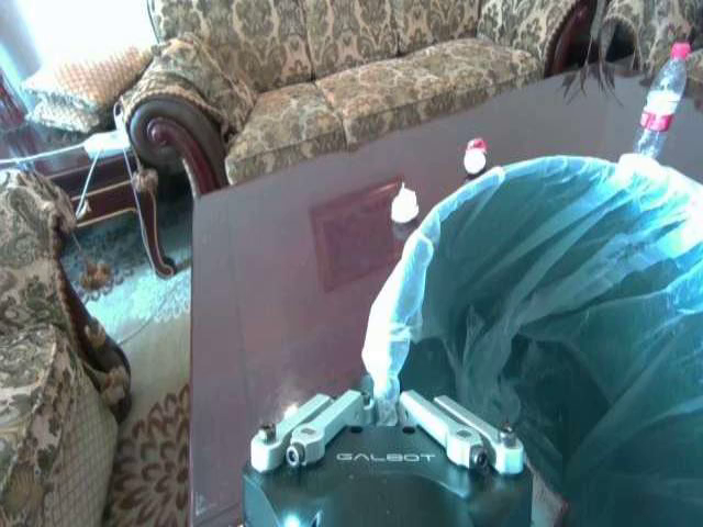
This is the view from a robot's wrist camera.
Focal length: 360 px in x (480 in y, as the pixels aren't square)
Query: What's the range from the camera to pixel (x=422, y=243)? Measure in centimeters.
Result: It's about 17.3 cm away.
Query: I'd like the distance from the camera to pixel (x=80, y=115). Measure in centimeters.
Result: I'd say 157.0 cm.
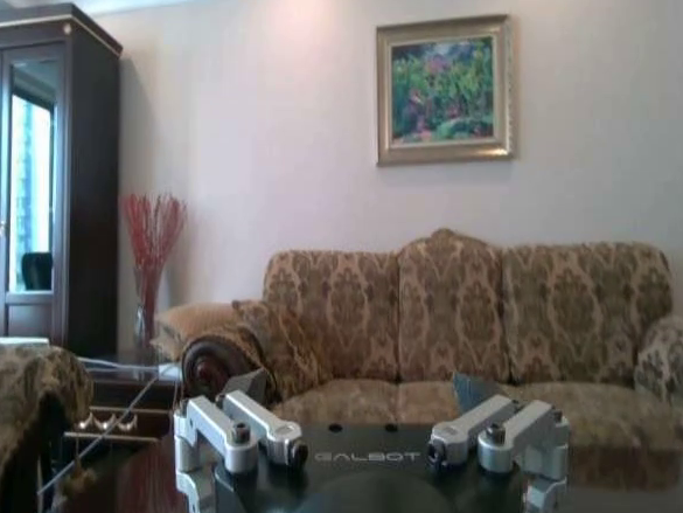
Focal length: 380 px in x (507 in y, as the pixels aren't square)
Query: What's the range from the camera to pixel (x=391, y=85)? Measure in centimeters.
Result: It's about 232.1 cm away.
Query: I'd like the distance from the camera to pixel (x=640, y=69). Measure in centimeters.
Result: I'd say 213.7 cm.
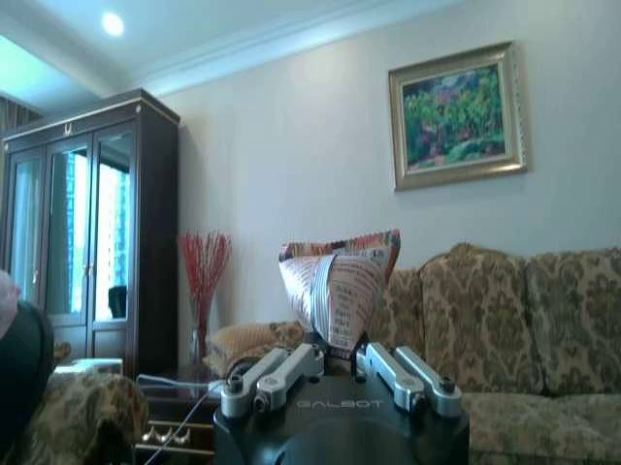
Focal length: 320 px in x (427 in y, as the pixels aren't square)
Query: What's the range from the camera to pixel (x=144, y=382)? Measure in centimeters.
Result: It's about 183.5 cm away.
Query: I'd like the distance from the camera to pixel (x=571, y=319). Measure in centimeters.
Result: I'd say 148.4 cm.
